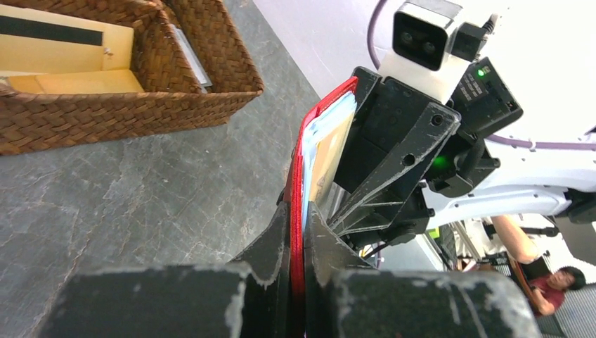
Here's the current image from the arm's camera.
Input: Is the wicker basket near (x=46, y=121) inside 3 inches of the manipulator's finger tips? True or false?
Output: False
